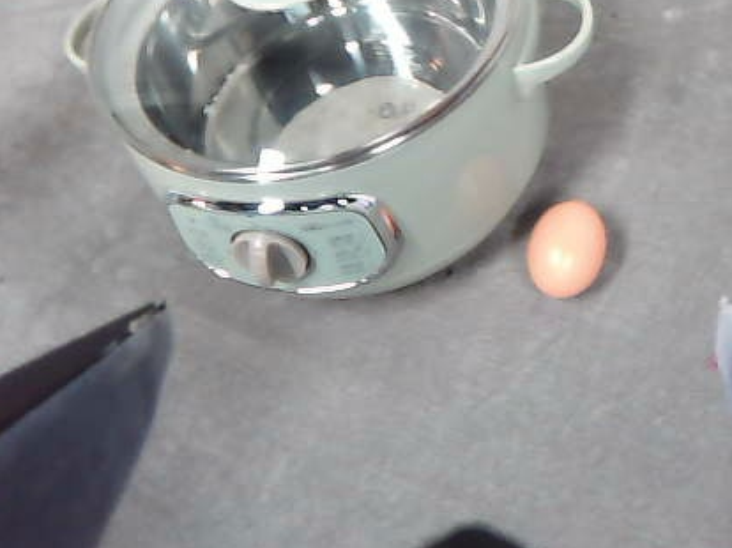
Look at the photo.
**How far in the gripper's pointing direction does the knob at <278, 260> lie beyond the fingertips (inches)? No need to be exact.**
9 inches.

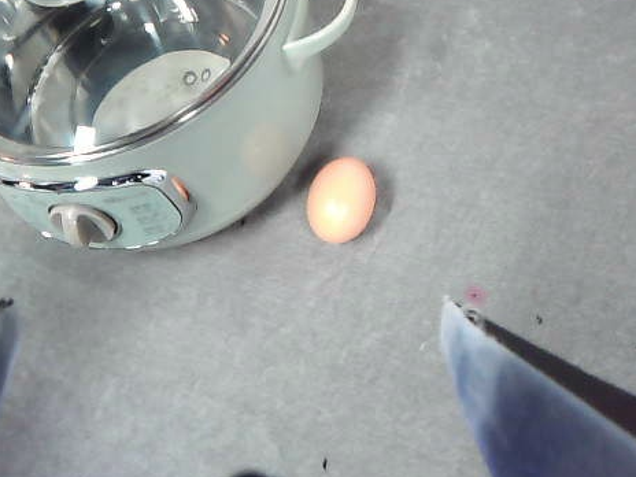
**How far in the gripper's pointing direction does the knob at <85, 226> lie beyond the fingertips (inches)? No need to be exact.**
8 inches.

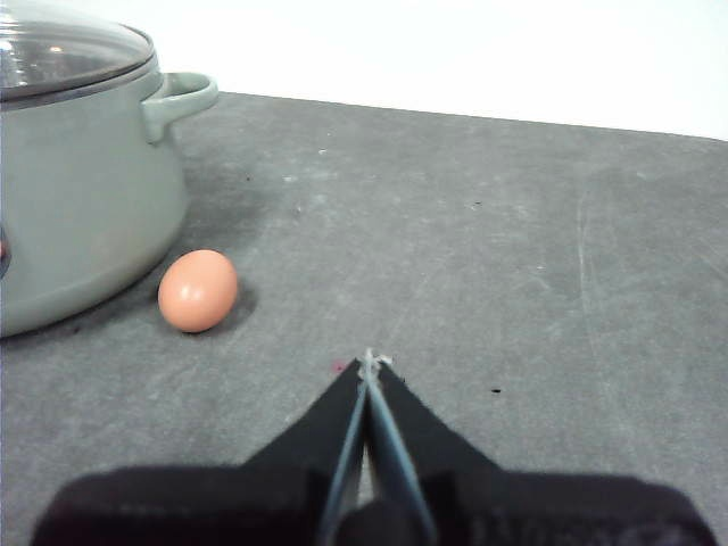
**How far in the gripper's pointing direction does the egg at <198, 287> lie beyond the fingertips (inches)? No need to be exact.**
6 inches.

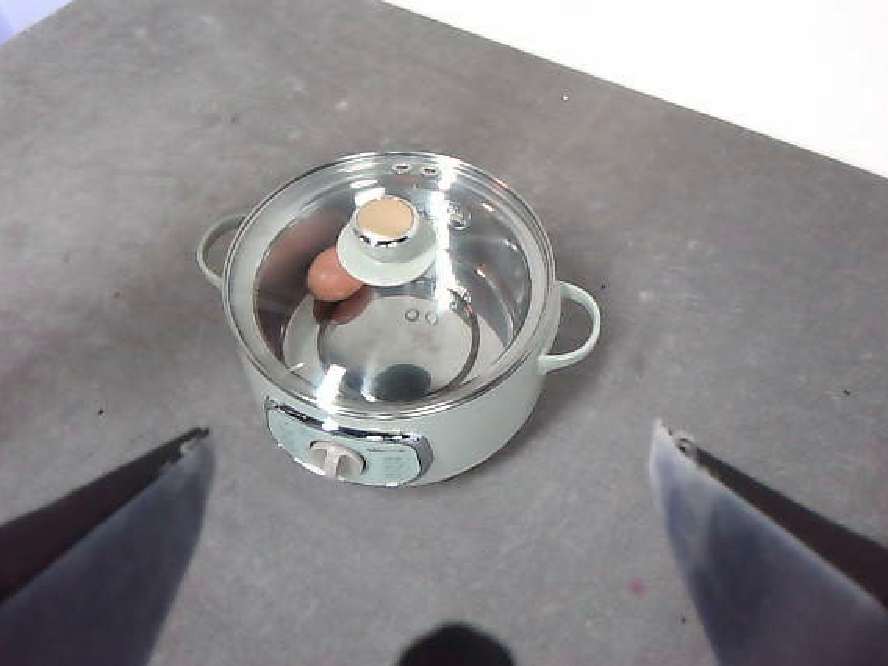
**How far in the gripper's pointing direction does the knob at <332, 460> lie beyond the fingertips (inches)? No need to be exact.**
11 inches.

